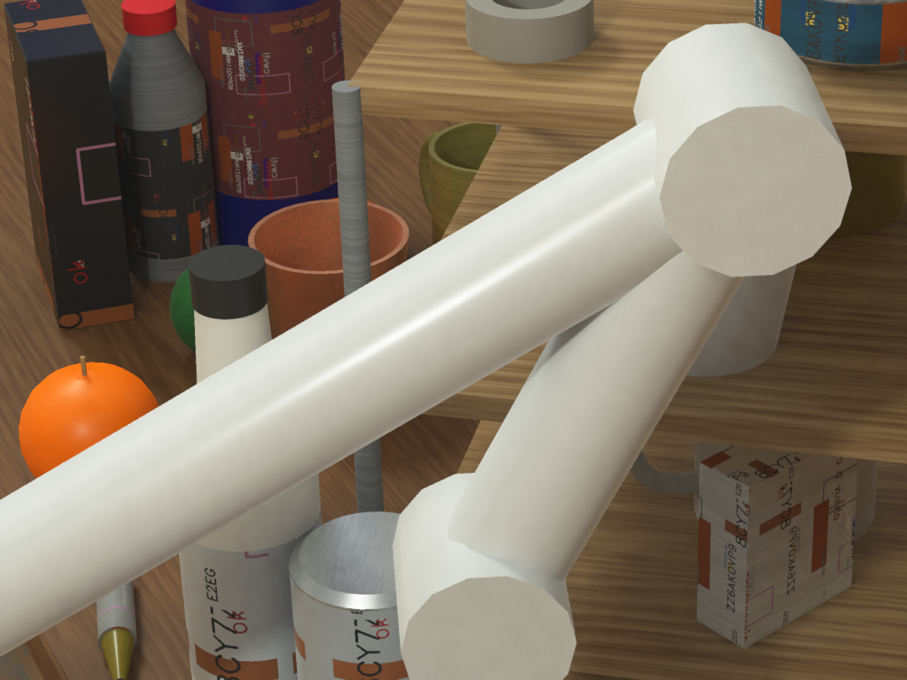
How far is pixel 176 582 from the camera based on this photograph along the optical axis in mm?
1224

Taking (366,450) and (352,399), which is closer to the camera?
(352,399)

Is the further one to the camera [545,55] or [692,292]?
[545,55]

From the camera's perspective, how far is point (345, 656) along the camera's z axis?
3.316 ft

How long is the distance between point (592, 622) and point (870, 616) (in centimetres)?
12.5

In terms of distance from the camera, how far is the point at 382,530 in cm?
103.6

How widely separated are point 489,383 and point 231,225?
448mm

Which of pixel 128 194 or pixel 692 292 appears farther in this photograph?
pixel 128 194

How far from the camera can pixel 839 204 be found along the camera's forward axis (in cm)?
83.2

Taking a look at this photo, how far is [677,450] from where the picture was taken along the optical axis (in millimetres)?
1288

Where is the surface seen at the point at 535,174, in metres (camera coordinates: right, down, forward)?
(0.040, -0.080, 1.254)

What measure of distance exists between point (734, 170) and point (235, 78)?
666 millimetres

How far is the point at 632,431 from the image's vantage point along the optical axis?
34.79 inches

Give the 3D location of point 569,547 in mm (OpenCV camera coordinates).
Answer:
(41, 73, 907)

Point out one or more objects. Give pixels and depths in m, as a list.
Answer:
- bottle (162, 145): 1.441 m

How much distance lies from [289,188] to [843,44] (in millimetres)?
535

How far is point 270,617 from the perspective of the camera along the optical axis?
105.7cm

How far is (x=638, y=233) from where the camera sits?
841mm
